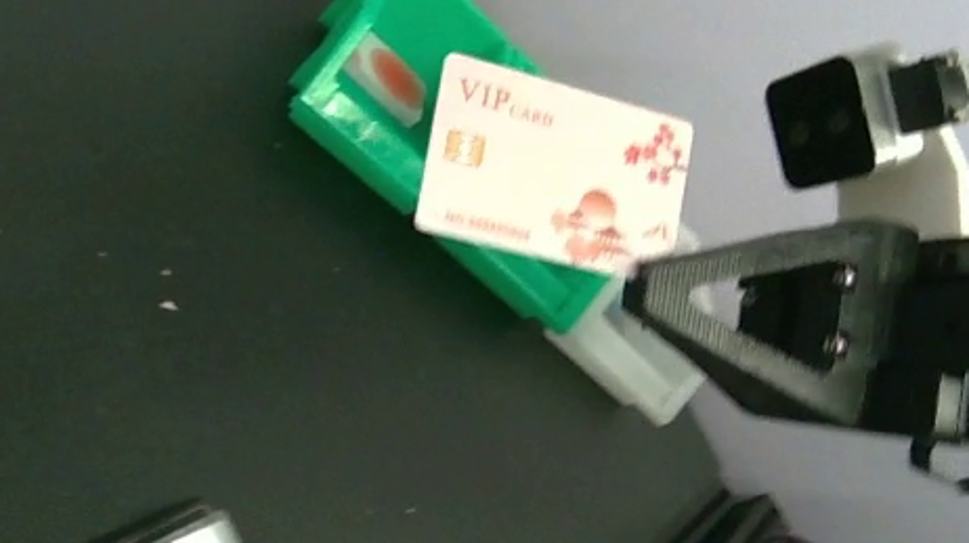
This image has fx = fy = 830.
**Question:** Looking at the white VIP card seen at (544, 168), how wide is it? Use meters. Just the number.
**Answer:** 0.055

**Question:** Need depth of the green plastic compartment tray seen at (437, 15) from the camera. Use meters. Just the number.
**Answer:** 0.593

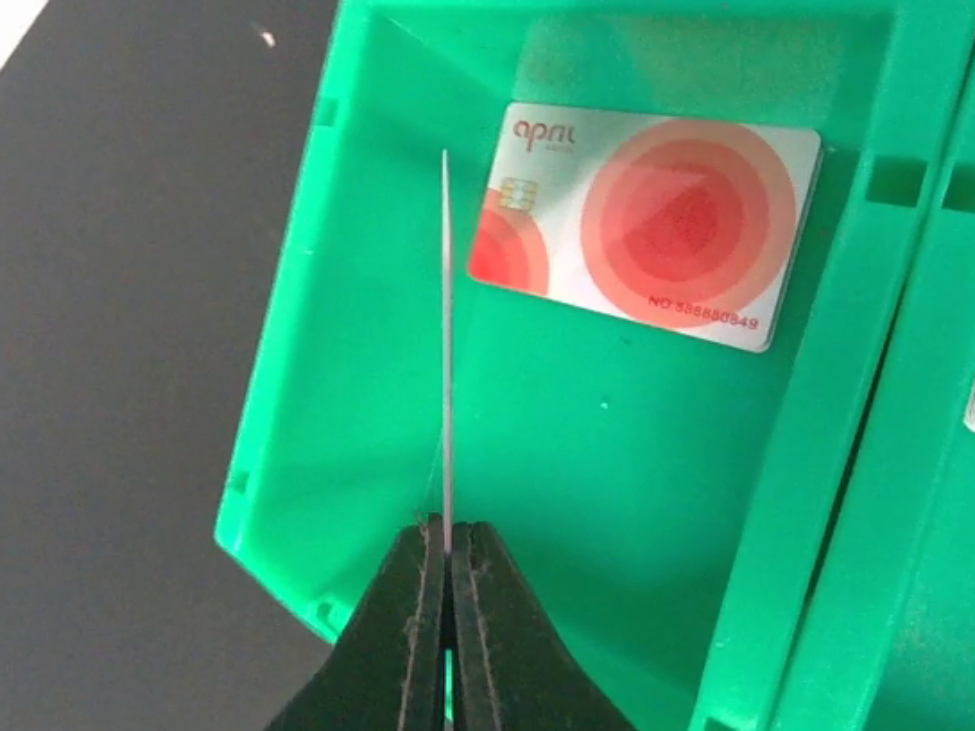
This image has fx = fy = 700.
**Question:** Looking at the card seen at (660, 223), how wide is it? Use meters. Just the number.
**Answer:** 0.054

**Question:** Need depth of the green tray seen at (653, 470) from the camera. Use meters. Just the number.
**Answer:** 0.189

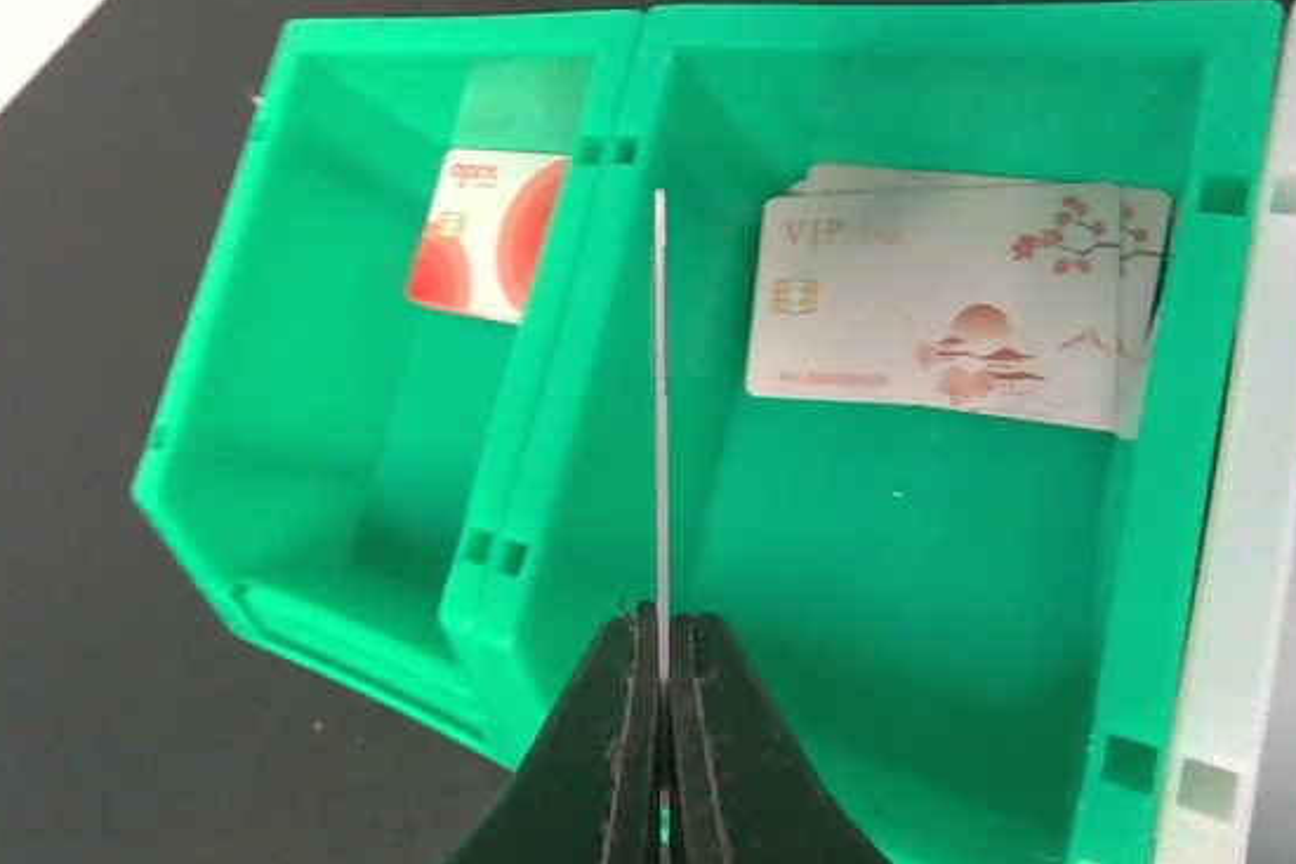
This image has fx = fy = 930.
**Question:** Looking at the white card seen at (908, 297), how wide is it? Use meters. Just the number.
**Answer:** 0.052

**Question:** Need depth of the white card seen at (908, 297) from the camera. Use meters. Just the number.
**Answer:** 0.225

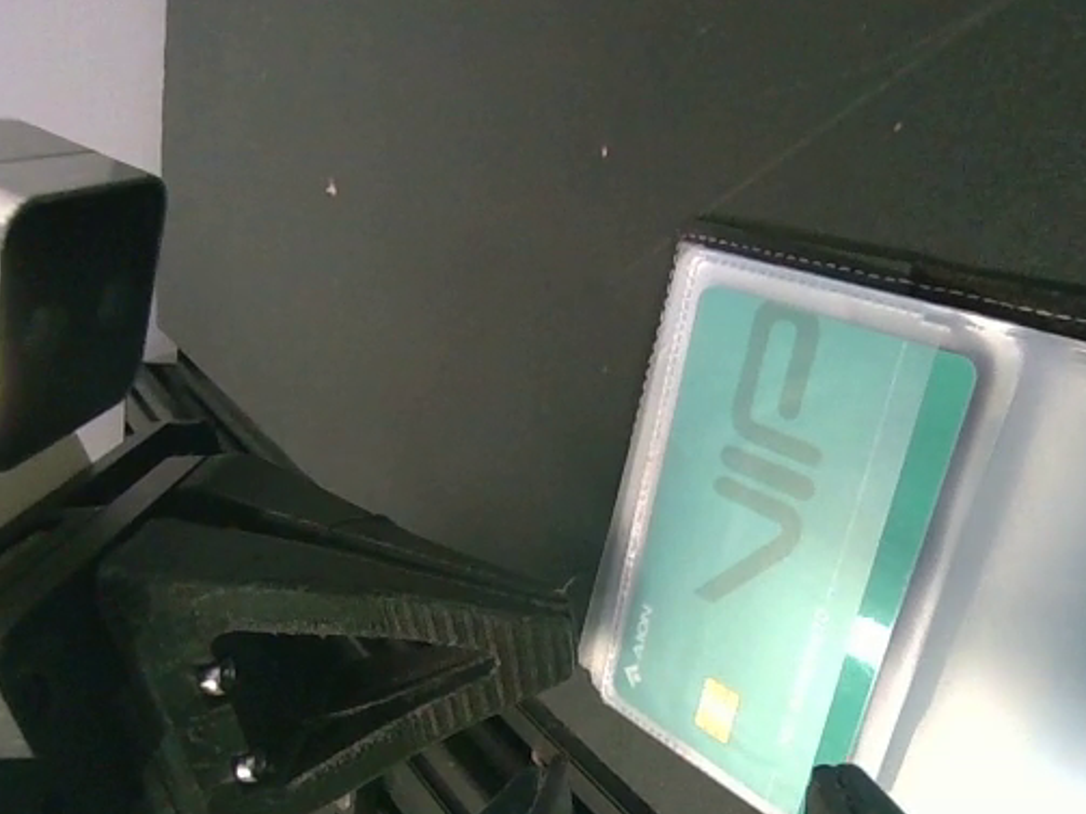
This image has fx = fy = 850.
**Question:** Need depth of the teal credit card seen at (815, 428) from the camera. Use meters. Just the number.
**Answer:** 0.140

